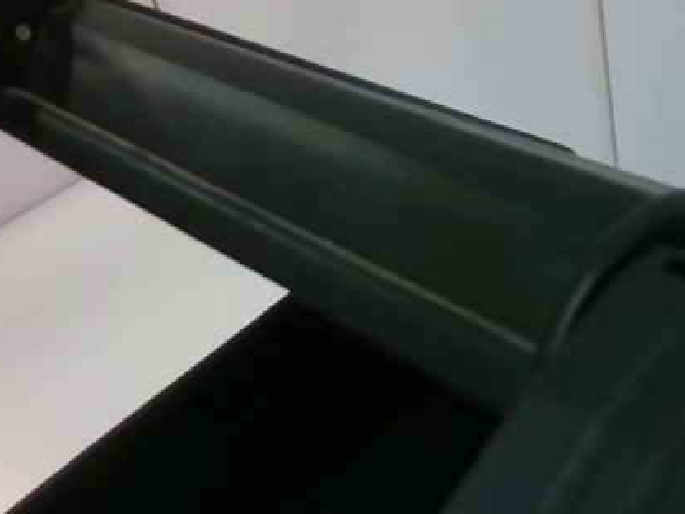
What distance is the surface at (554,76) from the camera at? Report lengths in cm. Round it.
~54 cm

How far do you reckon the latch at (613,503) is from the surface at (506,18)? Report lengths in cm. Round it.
~48 cm

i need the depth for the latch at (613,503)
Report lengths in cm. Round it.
~8 cm

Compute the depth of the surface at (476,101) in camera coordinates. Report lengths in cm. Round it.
~59 cm

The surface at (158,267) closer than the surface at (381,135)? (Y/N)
N

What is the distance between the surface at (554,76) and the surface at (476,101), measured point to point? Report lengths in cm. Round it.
~6 cm

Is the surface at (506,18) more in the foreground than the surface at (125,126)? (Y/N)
N

